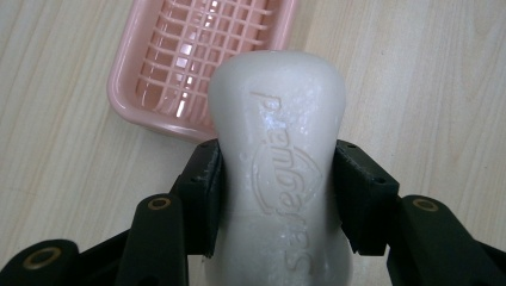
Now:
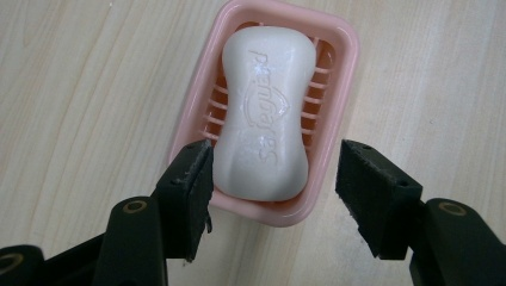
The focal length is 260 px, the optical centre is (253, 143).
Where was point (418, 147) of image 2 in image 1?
[370, 77]
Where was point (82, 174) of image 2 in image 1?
[25, 115]
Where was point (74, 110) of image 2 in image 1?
[13, 48]
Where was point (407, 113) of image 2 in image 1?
[359, 44]
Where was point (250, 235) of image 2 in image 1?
hidden
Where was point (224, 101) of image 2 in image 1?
[173, 32]
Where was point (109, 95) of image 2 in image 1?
[52, 32]
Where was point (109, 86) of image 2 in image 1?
[51, 22]
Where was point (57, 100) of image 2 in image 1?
out of view
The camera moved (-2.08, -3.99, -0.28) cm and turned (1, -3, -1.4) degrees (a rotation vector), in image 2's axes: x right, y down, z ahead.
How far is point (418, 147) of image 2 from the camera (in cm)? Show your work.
In image 1: (370, 77)
Lens distortion: small
Without the rotation = (370, 77) rotated by (-1, 3, 1.4) degrees = (388, 83)
Shift in y = 83 - 147 = -64 px
Pixels from centre = 83 - 143 = -60 px
Depth = (focal length × move down - pixels from centre × move ahead) / shift = (260 × (-3.99) - (-60) × (-0.28)) / (-64) = (-1037.4 - 16.8) / (-64) = -1054.2 / (-64) = 16.5 cm
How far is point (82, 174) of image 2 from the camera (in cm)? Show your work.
In image 1: (25, 115)
Lens distortion: small
Without the rotation = (25, 115) rotated by (-1, 3, 1.4) degrees = (49, 116)
Shift in y = 116 - 174 = -58 px
Pixels from centre = 116 - 143 = -27 px
Depth = (focal length × move down - pixels from centre × move ahead) / shift = (260 × (-3.99) - (-27) × (-0.28)) / (-58) = (-1037.4 - 7.56) / (-58) = -1044.96 / (-58) = 18.0 cm
